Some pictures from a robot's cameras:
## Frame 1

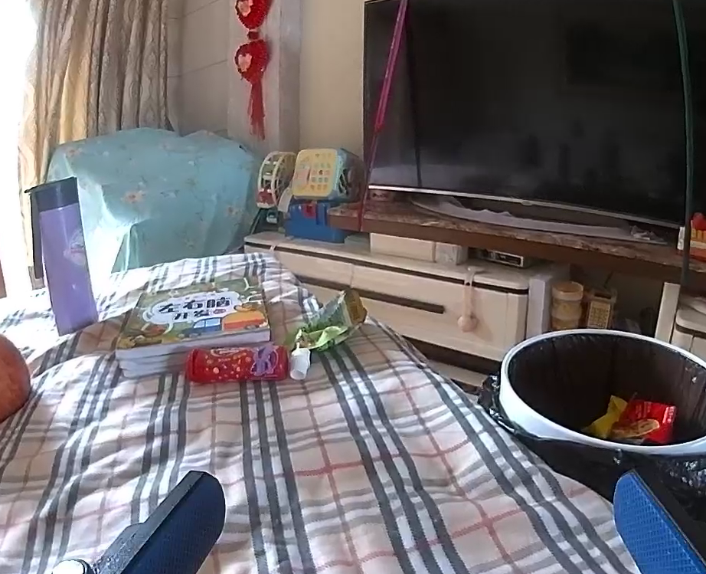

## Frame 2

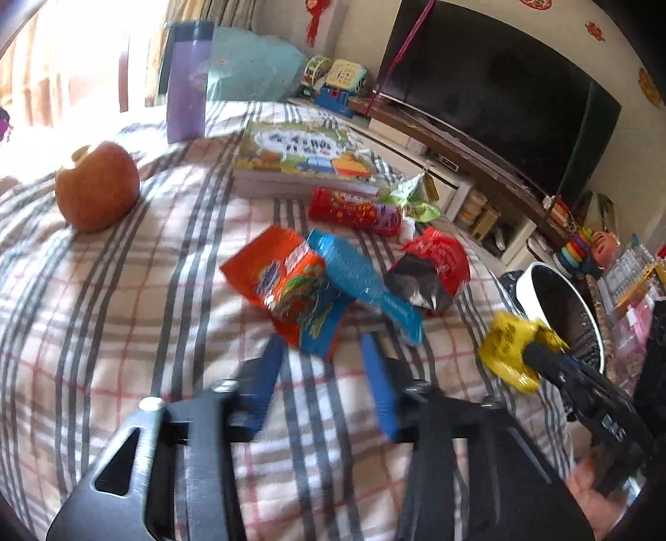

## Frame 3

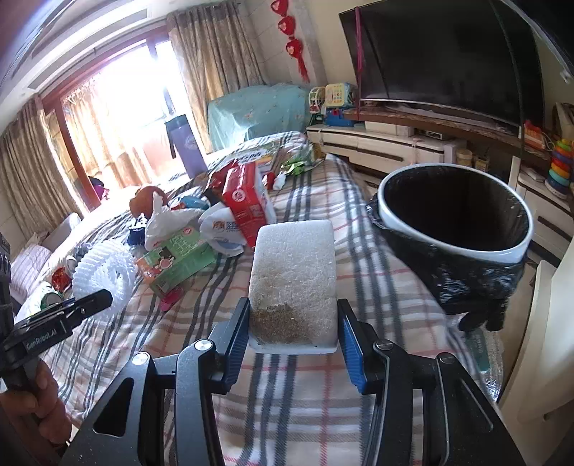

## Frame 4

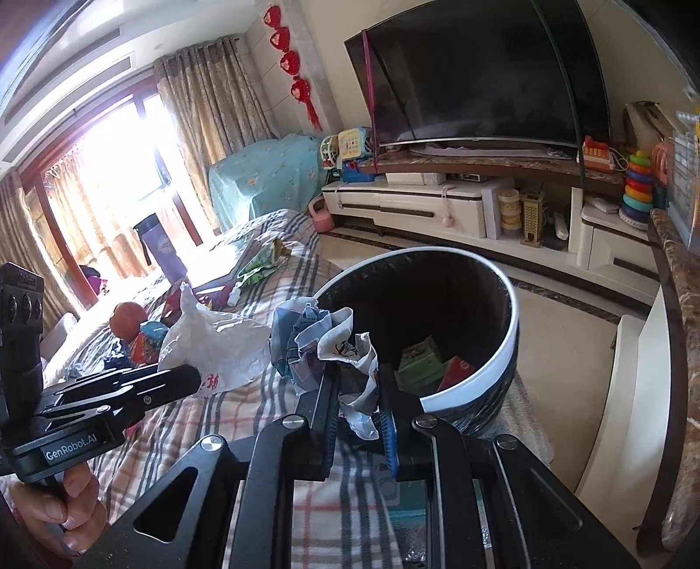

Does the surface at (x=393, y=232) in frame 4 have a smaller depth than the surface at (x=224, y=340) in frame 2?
nope
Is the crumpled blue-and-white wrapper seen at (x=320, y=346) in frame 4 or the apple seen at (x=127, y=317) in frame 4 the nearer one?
the crumpled blue-and-white wrapper
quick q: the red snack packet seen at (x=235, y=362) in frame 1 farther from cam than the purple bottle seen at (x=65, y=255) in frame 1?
nope
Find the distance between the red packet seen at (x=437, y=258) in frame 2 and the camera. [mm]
173 millimetres
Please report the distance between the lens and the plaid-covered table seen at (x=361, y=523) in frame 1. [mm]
244 millimetres
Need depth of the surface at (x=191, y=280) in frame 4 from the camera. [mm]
474 millimetres
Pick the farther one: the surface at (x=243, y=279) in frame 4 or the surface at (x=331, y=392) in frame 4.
the surface at (x=243, y=279) in frame 4
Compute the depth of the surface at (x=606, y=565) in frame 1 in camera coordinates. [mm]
190 millimetres
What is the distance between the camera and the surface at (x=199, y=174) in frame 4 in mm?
1976 millimetres
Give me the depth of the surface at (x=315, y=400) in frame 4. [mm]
91 millimetres
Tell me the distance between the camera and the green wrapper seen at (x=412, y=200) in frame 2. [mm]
275 millimetres
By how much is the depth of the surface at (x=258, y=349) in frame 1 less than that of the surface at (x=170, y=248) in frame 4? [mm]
134 millimetres
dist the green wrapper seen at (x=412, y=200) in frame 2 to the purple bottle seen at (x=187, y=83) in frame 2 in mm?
333 millimetres
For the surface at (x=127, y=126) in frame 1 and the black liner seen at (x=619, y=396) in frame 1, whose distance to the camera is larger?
the surface at (x=127, y=126) in frame 1
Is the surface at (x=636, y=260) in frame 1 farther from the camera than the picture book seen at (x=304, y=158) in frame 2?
yep
